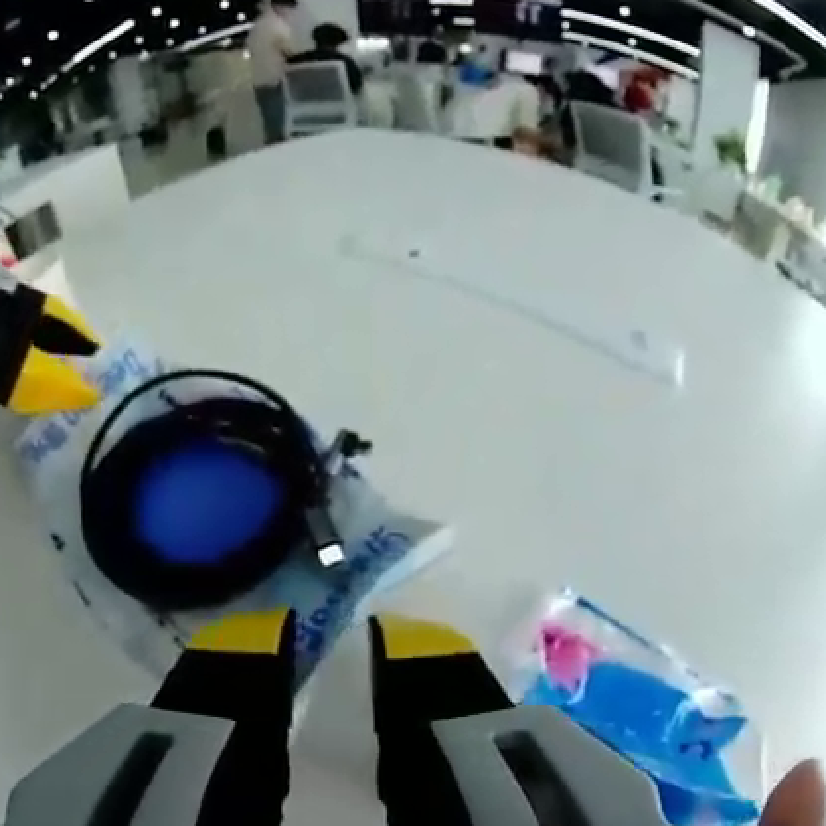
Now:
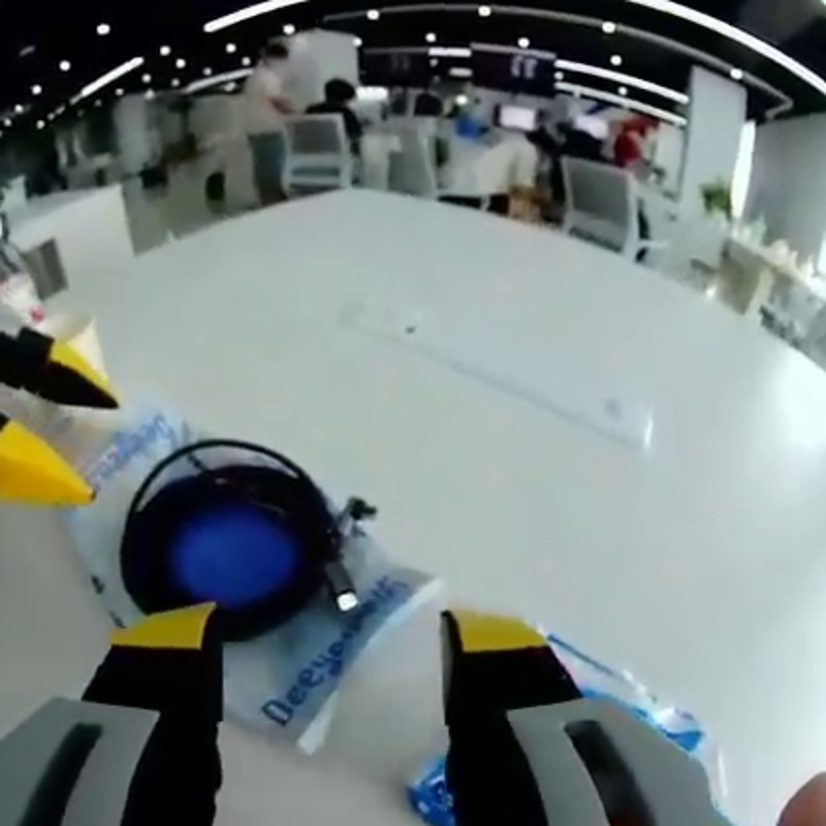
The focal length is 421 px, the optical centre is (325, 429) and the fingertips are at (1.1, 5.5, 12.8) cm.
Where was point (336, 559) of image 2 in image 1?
[319, 505]
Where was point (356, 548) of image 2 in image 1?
[346, 491]
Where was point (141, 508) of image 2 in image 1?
[102, 455]
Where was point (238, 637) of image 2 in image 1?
[212, 599]
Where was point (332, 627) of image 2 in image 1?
[316, 586]
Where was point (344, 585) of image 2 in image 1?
[329, 537]
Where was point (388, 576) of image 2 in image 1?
[384, 525]
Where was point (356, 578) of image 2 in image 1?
[345, 527]
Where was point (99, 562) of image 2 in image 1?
[60, 517]
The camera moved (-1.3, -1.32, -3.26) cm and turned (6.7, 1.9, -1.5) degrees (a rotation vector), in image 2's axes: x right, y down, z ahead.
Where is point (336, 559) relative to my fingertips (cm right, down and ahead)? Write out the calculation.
In image 1: (319, 505)
Lens distortion: small
Corrected for the turn = (319, 505) rotated by (-6.7, -1.9, 1.5) degrees = (302, 557)
Disparity in x = 302 − 336 = -34 px
Pixels from centre = 302 − 325 = -23 px
Depth = (focal length × move right − pixels from centre × move ahead) / disparity = (421 × (-1.3) − (-23) × (-3.26)) / (-34) = (-547.3 − 74.98) / (-34) = -622.28 / (-34) = 18.3 cm
Right of the camera ≈ 0.5 cm
Down from the camera ≈ 5.9 cm
From the fingertips = (right, down, depth) − fingertips = (0.5, 5.9, 18.3) − (1.1, 5.5, 12.8) = (-0.6, 0.4, 5.5) cm
Between the fingers? no
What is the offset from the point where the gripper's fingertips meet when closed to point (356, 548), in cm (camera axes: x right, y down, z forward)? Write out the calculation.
In image 1: (346, 491)
Lens distortion: small
Corrected for the turn = (346, 491) rotated by (-6.7, -1.9, 1.5) degrees = (330, 543)
Disparity in x = 330 − 356 = -26 px
Pixels from centre = 330 − 325 = 5 px
Depth = (focal length × move right − pixels from centre × move ahead) / disparity = (421 × (-1.3) − 5 × (-3.26)) / (-26) = (-547.3 − (-16.3)) / (-26) = -531 / (-26) = 20.4 cm
Right of the camera ≈ 1.5 cm
Down from the camera ≈ 6.0 cm
From the fingertips = (right, down, depth) − fingertips = (1.5, 6.0, 20.4) − (1.1, 5.5, 12.8) = (0.4, 0.5, 7.6) cm
Between the fingers? no
